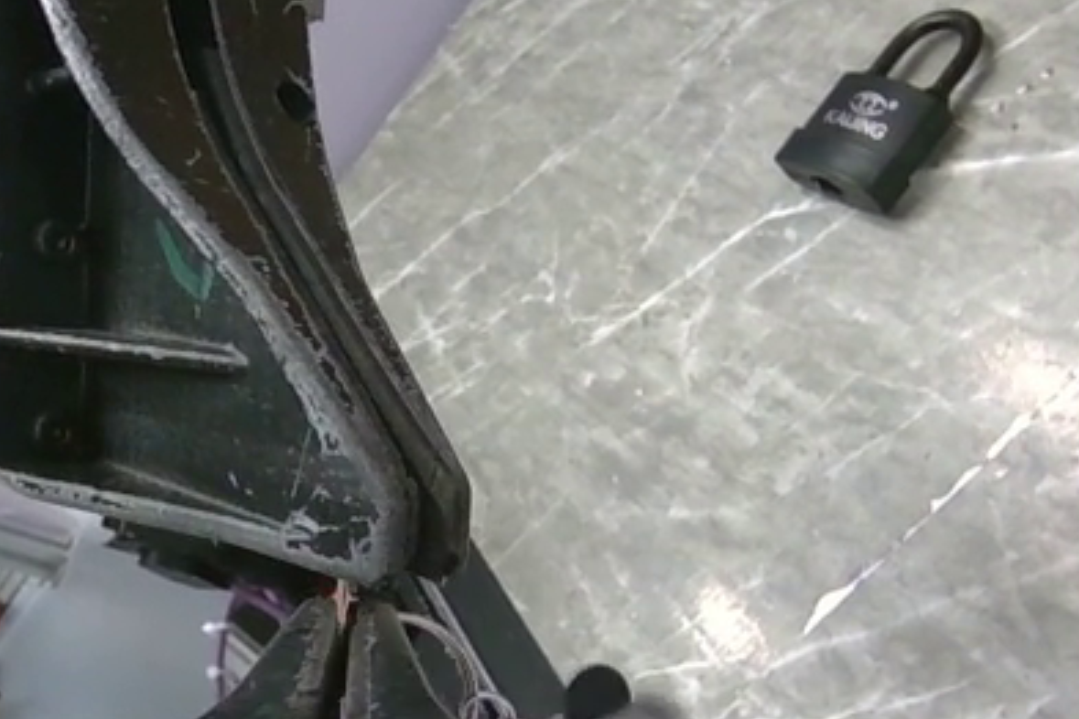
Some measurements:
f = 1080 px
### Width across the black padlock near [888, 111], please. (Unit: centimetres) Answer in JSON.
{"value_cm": 5.2}

